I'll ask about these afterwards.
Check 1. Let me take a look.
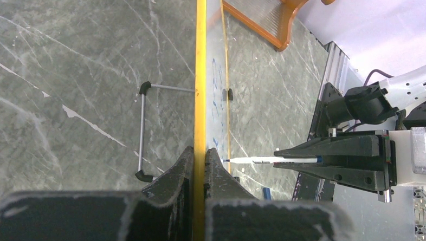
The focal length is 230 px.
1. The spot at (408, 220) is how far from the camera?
Approximately 700 millimetres.
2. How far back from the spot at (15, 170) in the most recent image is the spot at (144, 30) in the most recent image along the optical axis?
Approximately 143 millimetres.
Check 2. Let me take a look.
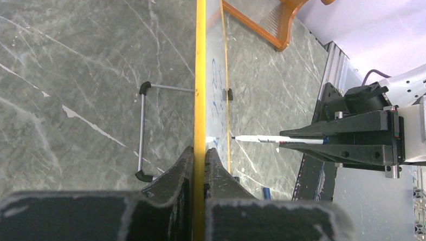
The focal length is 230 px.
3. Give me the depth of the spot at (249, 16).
Approximately 575 millimetres.
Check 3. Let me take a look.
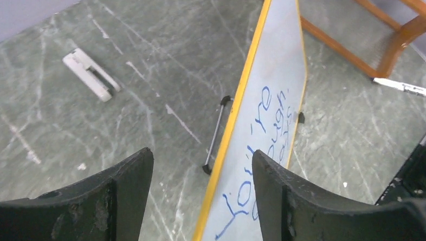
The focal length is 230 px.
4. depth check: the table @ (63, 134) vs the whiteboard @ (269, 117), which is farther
The table.
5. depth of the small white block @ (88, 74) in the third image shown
Approximately 400 millimetres.
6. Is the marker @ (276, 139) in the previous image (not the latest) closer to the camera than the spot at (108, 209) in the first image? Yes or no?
No.
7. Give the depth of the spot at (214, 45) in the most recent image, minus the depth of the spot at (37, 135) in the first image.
208 millimetres.
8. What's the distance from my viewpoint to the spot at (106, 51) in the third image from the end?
Approximately 364 millimetres.
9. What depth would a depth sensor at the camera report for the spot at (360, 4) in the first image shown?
Approximately 654 millimetres.
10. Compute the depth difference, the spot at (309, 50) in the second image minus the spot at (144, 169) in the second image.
Approximately 338 millimetres.
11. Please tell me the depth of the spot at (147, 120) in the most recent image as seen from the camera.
Approximately 428 millimetres.
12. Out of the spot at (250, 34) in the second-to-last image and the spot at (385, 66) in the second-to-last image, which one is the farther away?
The spot at (385, 66) in the second-to-last image.
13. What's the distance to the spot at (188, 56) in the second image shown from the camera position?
Approximately 444 millimetres.
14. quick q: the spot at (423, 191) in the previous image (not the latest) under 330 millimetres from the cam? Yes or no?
No.
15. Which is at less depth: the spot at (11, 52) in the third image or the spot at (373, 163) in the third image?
The spot at (11, 52) in the third image.
